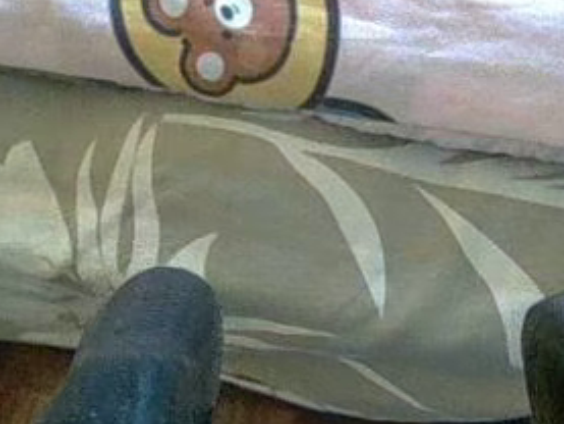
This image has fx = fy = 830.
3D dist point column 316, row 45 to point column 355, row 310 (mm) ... 90
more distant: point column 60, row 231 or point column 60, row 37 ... point column 60, row 231
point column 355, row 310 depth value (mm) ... 286
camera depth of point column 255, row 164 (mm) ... 281
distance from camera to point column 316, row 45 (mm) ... 273
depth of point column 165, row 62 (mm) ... 274
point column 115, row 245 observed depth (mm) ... 317
